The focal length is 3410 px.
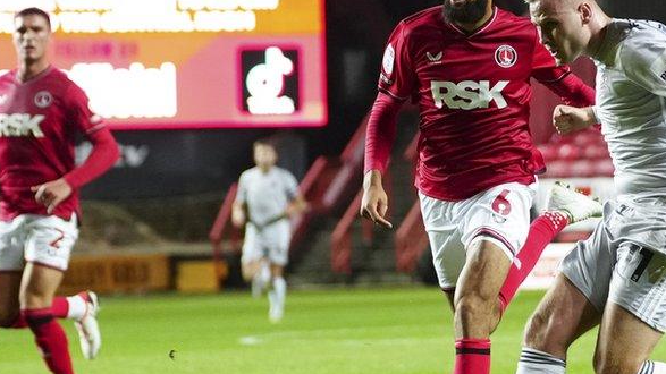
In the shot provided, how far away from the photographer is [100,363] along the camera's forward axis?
86.1 ft

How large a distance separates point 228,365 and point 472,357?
42.6ft

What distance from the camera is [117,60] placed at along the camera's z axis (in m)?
44.5

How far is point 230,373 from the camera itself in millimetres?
24011

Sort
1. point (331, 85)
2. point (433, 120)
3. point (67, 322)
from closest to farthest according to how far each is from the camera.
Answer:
1. point (433, 120)
2. point (67, 322)
3. point (331, 85)

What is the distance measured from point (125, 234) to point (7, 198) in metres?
46.2

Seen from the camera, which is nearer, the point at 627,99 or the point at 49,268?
the point at 627,99

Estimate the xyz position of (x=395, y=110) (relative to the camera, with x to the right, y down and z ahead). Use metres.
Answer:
(0.26, -0.31, 13.97)

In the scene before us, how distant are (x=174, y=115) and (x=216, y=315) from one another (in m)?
6.66

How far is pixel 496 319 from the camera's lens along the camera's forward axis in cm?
1290

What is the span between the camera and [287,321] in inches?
1414

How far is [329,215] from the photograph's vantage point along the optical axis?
54417 millimetres

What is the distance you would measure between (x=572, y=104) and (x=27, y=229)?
186 inches

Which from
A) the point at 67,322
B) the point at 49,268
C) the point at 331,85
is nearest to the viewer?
the point at 49,268

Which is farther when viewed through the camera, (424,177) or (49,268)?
(49,268)

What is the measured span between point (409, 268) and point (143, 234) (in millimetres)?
16203

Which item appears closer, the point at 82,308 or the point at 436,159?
the point at 436,159

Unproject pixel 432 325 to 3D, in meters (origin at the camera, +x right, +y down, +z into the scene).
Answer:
(0.96, 1.33, 32.71)

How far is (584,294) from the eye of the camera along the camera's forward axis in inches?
455

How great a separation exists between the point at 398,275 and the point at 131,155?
13.6 m

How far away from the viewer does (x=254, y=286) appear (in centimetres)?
4476

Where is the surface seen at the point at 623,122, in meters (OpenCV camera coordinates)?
(0.98, -0.22, 11.54)

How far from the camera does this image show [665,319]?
11.4 metres
